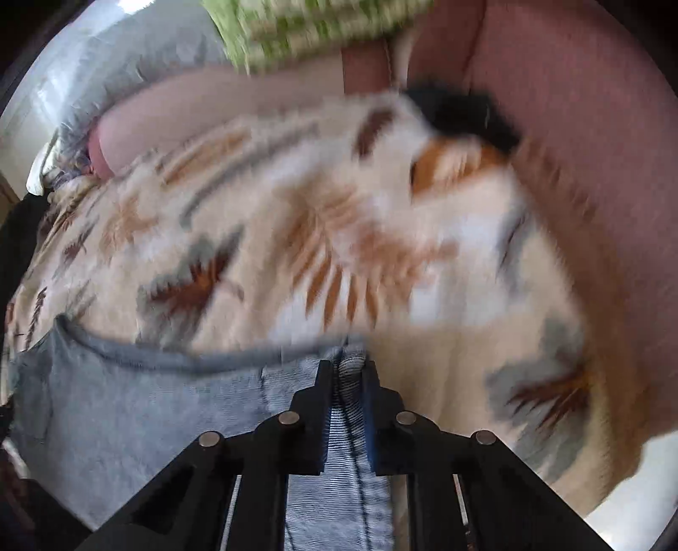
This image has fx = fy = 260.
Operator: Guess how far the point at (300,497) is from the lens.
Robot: 12.5 centimeters.
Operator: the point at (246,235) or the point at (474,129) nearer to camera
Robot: The point at (246,235).
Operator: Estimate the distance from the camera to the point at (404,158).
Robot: 29.0 centimeters.
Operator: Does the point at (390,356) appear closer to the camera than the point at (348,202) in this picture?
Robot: Yes.
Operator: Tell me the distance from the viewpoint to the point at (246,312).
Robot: 20.3 centimeters.
